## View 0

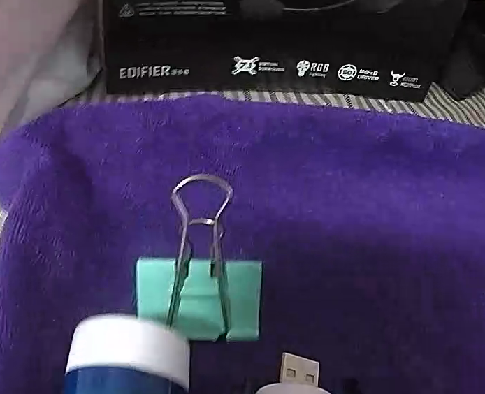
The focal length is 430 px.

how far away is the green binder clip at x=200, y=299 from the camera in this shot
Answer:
0.135 m
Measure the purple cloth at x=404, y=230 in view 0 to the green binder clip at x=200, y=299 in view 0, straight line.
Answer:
0.100 m
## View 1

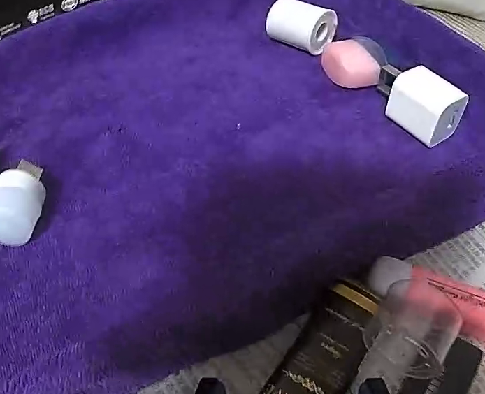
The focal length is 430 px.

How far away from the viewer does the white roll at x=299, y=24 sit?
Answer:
0.228 m
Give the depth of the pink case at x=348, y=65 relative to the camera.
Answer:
0.209 m
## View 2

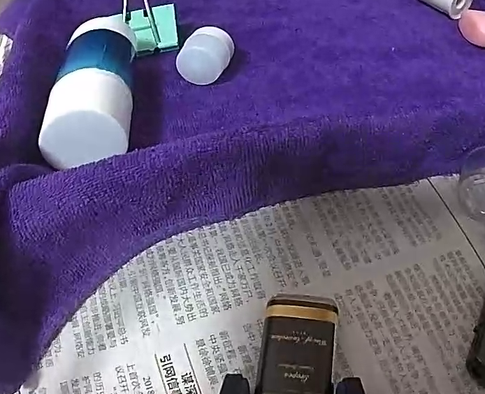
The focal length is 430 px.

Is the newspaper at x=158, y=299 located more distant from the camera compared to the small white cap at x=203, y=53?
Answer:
No
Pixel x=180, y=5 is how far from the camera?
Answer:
0.259 m
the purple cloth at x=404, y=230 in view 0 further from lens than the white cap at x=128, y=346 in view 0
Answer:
Yes
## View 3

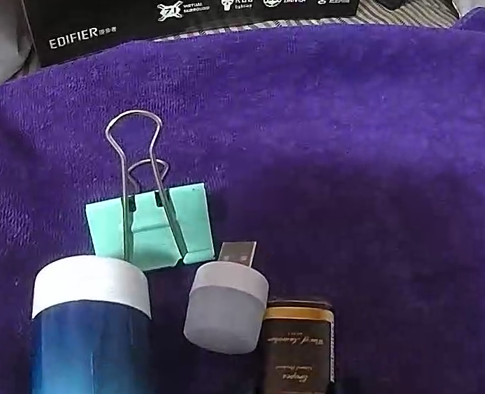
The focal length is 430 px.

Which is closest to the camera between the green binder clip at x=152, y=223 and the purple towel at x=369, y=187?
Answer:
The green binder clip
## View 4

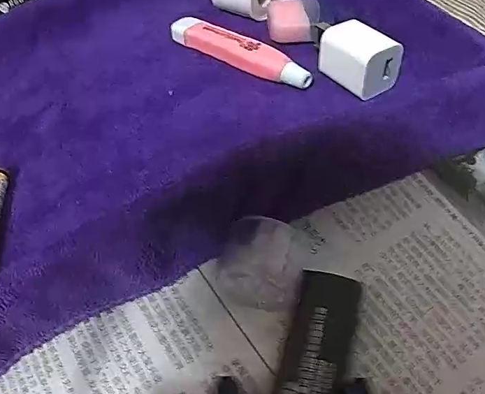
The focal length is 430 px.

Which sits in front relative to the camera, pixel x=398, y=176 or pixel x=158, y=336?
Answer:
Pixel x=158, y=336
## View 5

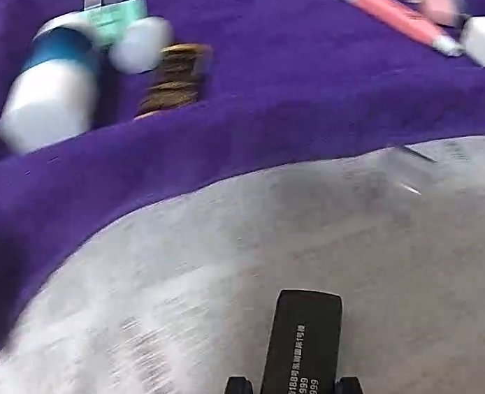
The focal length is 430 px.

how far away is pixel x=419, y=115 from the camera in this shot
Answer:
0.168 m
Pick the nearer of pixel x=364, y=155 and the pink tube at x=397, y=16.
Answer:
Pixel x=364, y=155
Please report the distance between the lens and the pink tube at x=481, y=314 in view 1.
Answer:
0.127 m
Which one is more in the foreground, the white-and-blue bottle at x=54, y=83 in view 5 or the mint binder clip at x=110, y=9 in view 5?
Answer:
The white-and-blue bottle
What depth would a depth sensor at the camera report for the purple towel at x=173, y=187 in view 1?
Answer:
0.172 m
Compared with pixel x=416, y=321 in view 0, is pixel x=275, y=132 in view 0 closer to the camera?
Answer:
No
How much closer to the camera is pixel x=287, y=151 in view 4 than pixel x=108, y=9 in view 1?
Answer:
0.104 m
